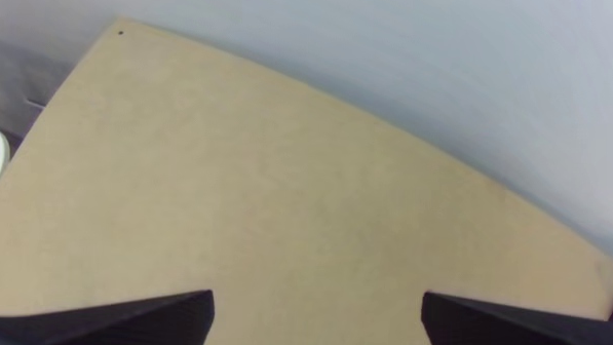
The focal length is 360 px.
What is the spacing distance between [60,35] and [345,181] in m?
0.530

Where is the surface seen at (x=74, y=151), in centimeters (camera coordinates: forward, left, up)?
(33.0, 25.5, 3.0)

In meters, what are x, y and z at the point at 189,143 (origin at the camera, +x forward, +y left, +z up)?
(0.371, 0.127, 0.034)

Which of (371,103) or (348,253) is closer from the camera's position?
(348,253)

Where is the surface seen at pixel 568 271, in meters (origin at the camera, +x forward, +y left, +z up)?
(0.454, -0.436, -0.152)

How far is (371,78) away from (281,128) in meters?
0.132

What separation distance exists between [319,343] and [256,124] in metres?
0.247

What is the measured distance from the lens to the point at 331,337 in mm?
321

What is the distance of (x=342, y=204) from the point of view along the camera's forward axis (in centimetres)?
38.9

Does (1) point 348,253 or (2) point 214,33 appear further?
(2) point 214,33

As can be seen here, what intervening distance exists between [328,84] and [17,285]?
438 millimetres

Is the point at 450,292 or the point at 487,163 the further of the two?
the point at 487,163

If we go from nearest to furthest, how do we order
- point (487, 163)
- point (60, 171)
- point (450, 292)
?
point (60, 171) < point (450, 292) < point (487, 163)

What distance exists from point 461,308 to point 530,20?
352 millimetres

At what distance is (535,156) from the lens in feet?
1.476

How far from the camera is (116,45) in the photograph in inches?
15.81

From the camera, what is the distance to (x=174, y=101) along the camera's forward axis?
0.388 meters

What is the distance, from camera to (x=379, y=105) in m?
0.464

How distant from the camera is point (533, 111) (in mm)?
391

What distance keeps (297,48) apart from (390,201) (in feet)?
0.716

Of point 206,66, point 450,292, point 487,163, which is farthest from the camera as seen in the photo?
point 487,163

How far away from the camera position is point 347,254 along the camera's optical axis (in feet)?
1.198

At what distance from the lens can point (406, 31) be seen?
36.2 centimetres
